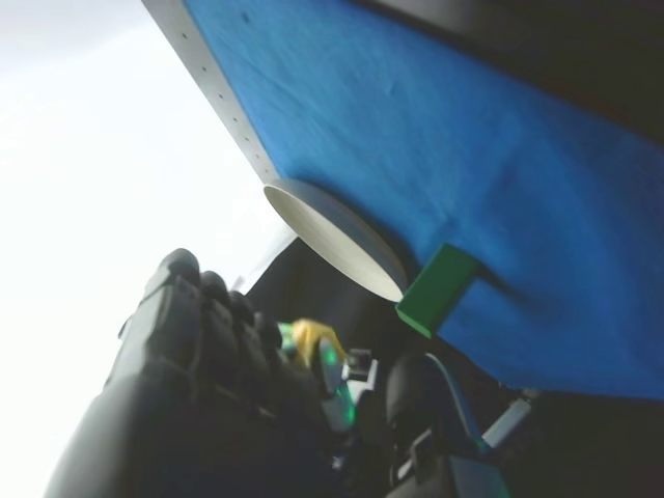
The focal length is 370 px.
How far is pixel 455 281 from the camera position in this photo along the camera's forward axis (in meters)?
0.205
